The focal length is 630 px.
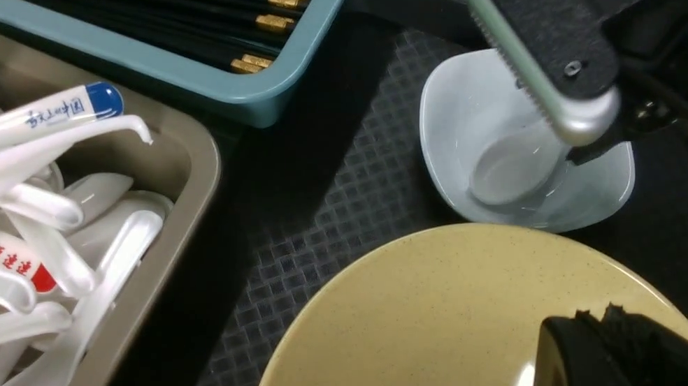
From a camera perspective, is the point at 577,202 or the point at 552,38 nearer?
the point at 552,38

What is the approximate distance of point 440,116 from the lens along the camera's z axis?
0.400m

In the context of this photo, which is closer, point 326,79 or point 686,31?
point 686,31

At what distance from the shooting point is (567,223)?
376mm

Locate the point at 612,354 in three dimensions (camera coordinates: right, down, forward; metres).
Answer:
(0.042, 0.025, 0.098)

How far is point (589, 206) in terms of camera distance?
0.380 metres

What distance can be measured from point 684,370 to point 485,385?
0.263 meters

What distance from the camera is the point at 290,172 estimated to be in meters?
0.410

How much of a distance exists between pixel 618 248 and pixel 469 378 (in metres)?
0.130

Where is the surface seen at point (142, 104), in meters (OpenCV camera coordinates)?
(-0.106, -0.047, 0.335)

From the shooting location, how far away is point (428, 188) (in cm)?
40.6

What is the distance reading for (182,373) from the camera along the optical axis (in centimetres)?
35.6

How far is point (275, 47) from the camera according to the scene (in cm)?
43.7

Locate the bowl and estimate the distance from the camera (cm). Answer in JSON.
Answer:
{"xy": [435, 336], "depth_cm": 33.4}

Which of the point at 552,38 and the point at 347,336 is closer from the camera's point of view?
the point at 552,38

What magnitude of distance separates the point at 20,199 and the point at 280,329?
15.4cm

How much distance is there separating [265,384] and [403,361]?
0.290ft

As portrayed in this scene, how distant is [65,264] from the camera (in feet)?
0.989
